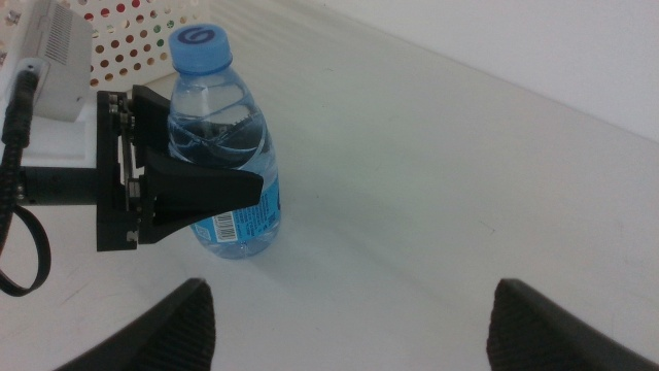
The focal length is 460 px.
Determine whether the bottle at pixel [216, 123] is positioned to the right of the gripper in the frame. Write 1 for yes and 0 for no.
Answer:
0
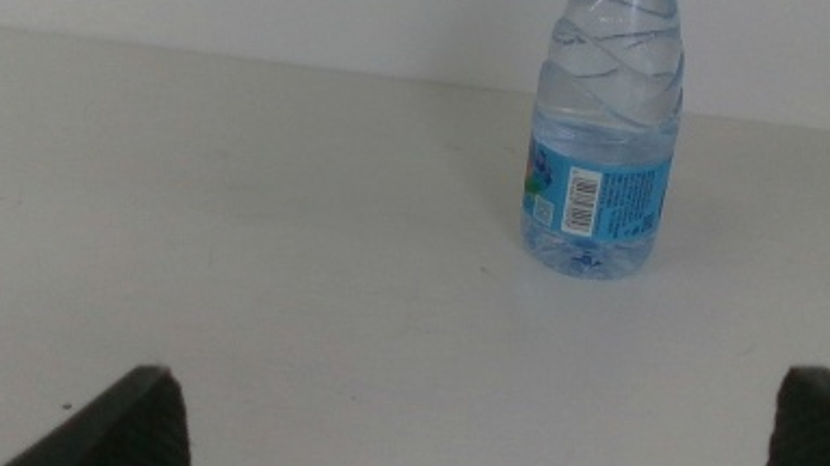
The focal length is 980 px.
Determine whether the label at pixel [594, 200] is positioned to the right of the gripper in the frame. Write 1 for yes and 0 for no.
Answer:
1
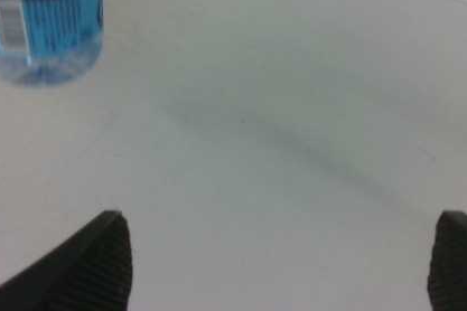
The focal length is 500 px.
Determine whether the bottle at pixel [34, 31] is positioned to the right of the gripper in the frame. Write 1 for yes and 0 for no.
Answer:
0
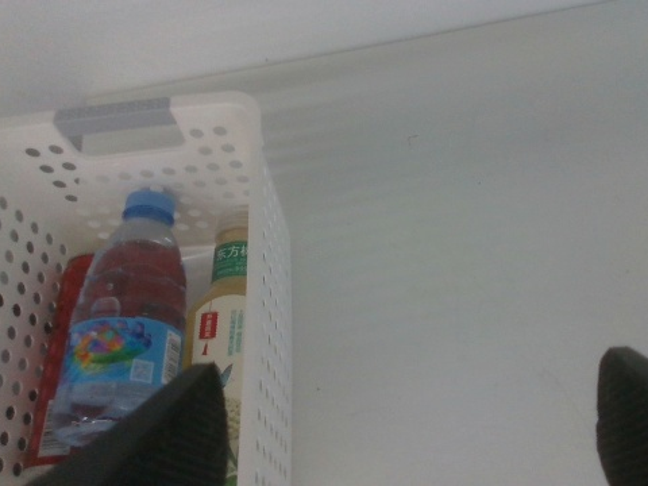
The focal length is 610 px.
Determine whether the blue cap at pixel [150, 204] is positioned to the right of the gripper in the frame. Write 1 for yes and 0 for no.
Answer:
0
